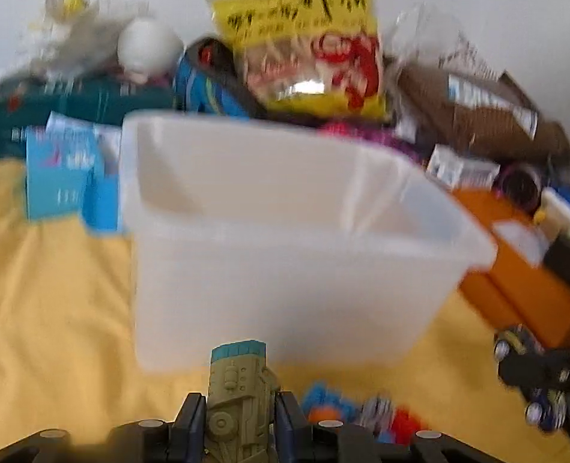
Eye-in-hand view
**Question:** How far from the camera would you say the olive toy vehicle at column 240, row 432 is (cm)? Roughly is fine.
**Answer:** The olive toy vehicle at column 240, row 432 sits about 13 cm away.

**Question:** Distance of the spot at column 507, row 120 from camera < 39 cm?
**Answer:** no

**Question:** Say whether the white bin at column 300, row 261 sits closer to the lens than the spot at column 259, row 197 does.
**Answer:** yes

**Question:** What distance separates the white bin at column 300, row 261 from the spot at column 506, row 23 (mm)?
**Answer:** Approximately 839 mm.

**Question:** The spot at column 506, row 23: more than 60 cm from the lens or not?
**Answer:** yes

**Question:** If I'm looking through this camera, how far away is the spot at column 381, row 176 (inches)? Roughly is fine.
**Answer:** 18 in.

